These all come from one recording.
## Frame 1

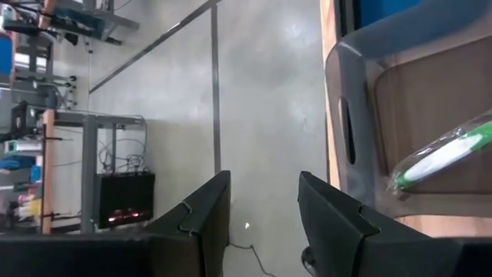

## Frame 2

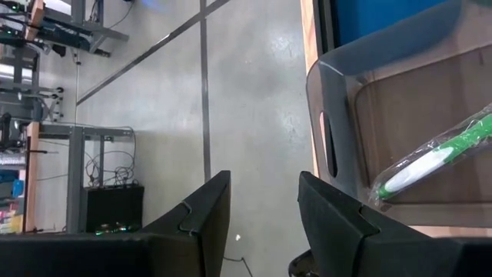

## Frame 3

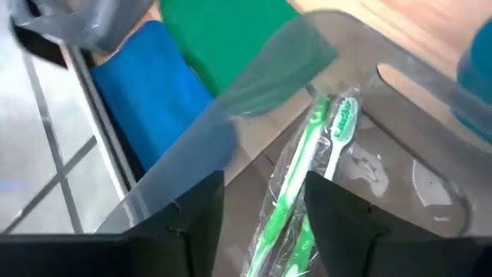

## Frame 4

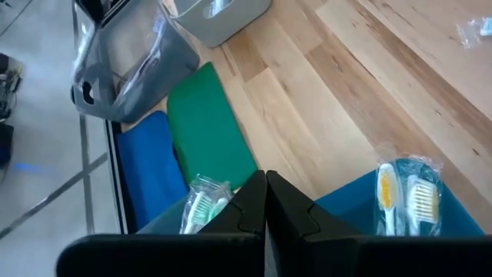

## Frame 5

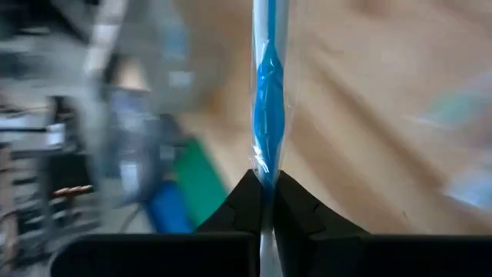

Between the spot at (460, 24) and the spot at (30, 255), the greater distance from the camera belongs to the spot at (30, 255).
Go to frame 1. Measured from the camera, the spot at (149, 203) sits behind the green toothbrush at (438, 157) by 2.3 m.
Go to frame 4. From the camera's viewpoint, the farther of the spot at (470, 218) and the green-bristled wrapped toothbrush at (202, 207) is the green-bristled wrapped toothbrush at (202, 207).
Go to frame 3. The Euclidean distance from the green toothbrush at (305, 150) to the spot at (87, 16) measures 0.3 m.
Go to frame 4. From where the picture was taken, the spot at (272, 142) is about 0.3 m away.
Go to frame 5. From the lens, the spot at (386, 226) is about 0.2 m away.
